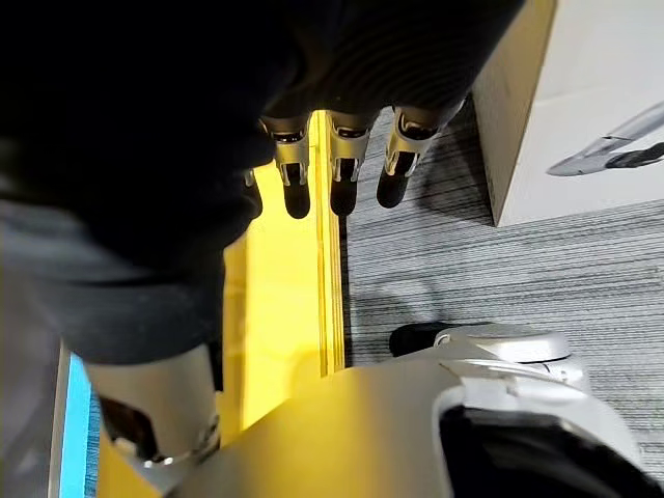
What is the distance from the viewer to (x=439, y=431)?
73mm

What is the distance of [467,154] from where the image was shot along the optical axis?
561 millimetres

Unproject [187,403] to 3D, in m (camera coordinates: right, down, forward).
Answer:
(-0.029, 0.030, 0.066)

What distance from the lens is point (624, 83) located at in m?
0.216

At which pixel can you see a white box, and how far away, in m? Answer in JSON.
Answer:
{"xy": [581, 93], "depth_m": 0.228}

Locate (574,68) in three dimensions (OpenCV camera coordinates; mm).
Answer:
(171, -133, 207)

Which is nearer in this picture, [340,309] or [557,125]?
[557,125]

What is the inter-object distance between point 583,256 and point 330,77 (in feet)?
1.819

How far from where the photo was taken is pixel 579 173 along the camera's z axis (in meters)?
0.344

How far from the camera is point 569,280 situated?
0.466 meters

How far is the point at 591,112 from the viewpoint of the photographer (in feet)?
0.811

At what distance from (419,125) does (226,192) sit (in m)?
0.075

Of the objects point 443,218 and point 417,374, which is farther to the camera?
point 443,218

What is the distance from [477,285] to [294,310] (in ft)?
1.036

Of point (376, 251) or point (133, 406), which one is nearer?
point (133, 406)

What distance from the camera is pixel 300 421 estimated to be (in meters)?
0.088

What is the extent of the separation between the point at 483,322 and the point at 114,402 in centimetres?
55.2

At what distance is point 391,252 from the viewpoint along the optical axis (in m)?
0.599
